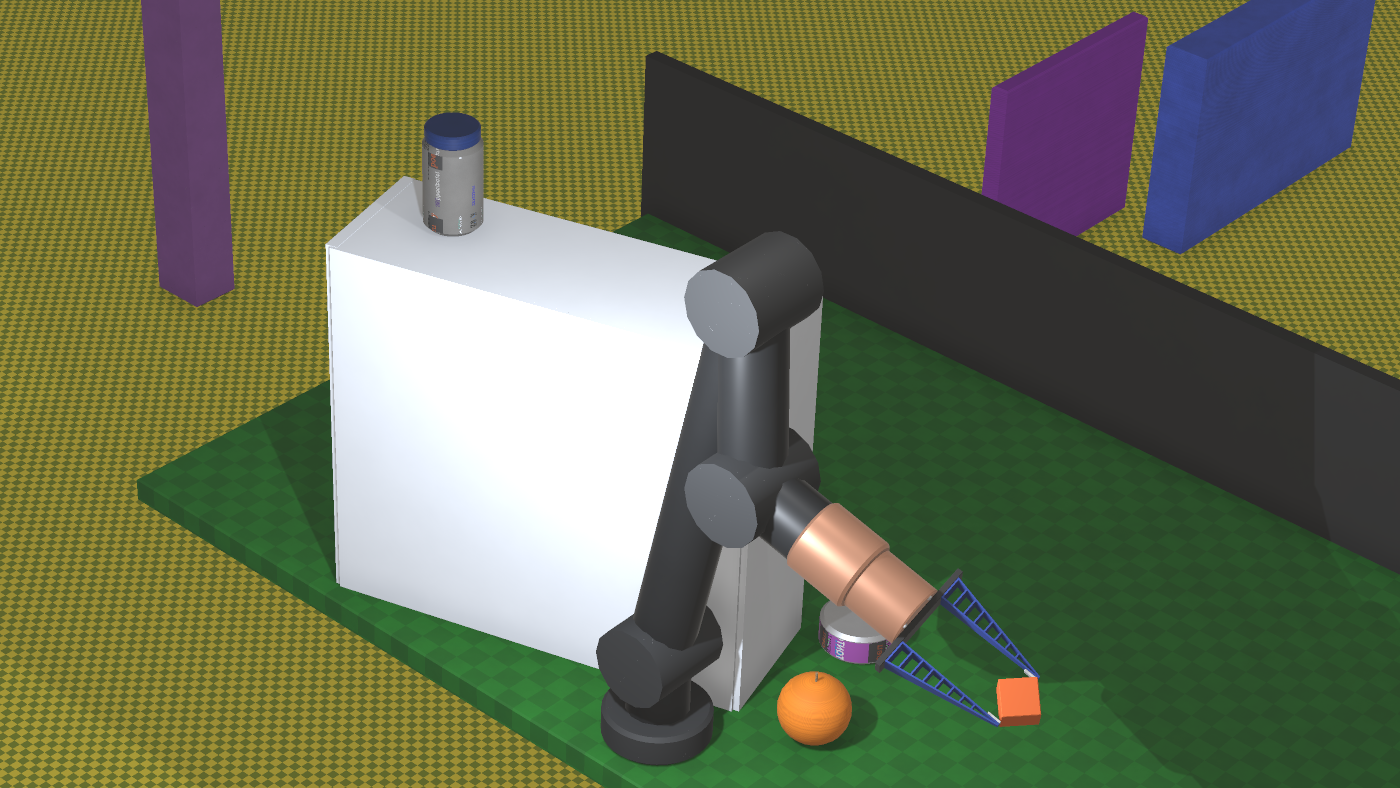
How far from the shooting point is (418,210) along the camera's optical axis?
323.9cm

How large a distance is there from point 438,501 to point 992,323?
795 mm

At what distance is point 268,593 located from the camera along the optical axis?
191.15 inches

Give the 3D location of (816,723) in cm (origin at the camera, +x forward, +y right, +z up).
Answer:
(316.3, 11.5, -32.5)

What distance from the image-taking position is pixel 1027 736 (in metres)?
3.227

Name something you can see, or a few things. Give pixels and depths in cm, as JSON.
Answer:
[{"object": "jar", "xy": [453, 174], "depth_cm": 315.2}]

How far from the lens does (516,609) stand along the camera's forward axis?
330.3cm

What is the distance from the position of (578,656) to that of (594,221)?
260.1 cm

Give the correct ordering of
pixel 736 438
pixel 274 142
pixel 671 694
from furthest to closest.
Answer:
pixel 274 142 > pixel 671 694 > pixel 736 438

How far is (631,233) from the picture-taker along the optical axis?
13.254 feet

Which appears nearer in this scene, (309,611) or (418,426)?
(418,426)

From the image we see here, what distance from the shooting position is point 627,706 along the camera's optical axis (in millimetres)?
3179

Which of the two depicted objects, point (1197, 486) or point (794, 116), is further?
point (794, 116)

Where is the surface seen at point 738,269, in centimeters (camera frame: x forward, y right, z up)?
(281.6, 3.4, 10.9)

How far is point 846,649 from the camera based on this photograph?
330.5 cm

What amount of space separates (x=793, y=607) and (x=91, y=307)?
2506 mm

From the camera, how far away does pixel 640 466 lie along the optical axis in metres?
3.136

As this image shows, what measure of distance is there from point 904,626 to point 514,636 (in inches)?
23.60
